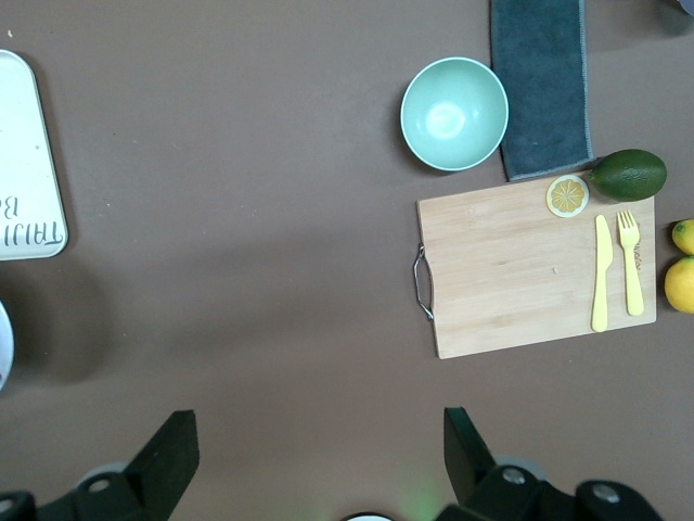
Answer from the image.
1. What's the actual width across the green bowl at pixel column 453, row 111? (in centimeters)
approx. 13.0 cm
